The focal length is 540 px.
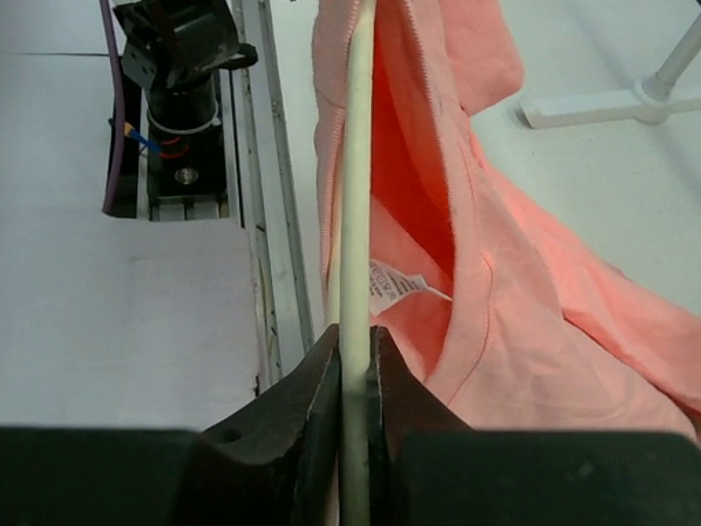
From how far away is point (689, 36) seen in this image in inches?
22.19

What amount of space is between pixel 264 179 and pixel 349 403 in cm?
45.4

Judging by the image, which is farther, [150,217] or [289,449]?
[150,217]

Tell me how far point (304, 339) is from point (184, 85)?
0.247 meters

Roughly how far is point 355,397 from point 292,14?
0.663 m

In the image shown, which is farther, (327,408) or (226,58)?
(226,58)

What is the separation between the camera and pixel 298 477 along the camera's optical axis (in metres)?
0.075

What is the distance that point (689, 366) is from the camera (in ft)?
1.316

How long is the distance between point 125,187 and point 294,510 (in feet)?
1.591

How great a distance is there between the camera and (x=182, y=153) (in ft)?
1.696

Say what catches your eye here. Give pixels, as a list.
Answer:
- hanger (355,212)
- t-shirt (533,322)

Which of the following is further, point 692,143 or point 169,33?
point 692,143

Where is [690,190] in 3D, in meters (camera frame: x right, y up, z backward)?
(0.383, 0.082, -0.582)

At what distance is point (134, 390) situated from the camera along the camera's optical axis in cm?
40.2

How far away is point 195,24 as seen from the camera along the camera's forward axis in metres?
0.431

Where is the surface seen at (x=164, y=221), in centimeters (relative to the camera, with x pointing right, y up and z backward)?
(-16.5, 3.7, -49.0)

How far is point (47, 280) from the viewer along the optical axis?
0.446 metres

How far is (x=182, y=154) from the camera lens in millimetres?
518
